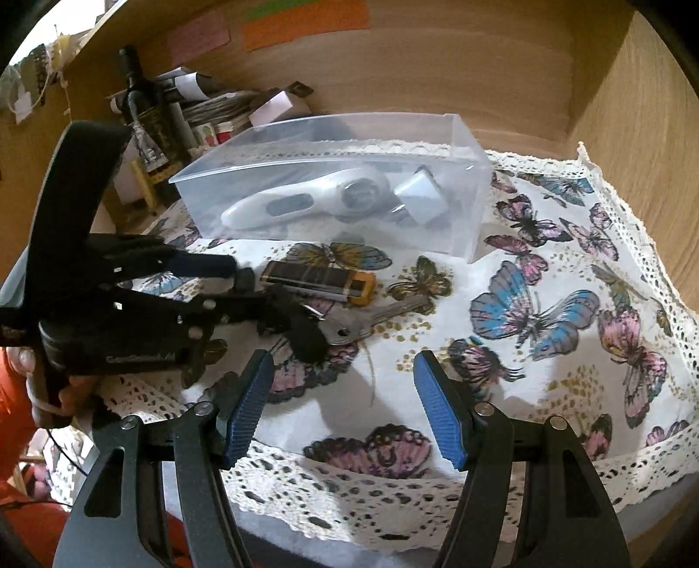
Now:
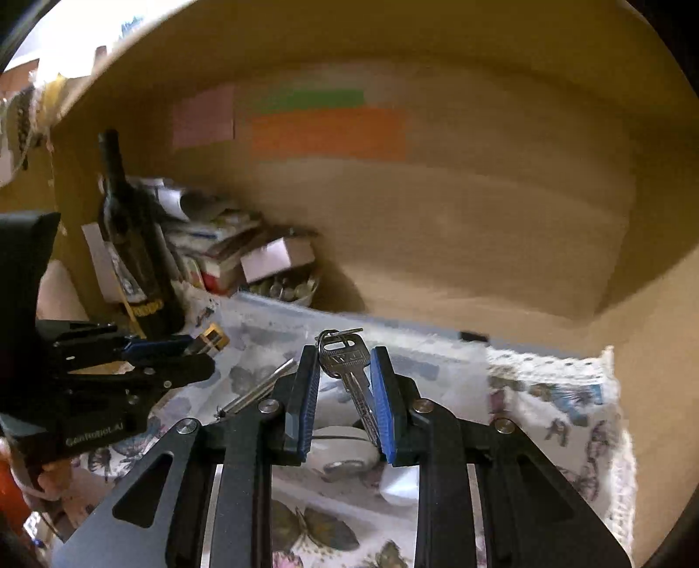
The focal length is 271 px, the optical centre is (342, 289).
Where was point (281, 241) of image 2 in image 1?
[282, 93]
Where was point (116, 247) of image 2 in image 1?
[141, 122]
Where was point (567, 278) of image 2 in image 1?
[528, 100]
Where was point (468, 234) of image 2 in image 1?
[433, 69]
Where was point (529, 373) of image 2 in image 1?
[514, 166]
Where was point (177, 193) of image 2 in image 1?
[193, 74]
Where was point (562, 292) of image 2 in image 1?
[528, 113]
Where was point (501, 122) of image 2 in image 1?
out of view
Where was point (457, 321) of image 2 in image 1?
hidden
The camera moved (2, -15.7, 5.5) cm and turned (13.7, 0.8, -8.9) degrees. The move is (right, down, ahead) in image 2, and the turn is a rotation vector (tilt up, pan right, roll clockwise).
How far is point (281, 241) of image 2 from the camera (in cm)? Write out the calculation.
Match in image 1: (282, 93)
Lens distortion: too large to triangulate
Estimated depth ~ 30.8 cm
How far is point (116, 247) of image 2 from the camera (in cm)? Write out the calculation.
Match in image 1: (141, 122)
Lens distortion: too large to triangulate
Estimated depth ~ 23.2 cm
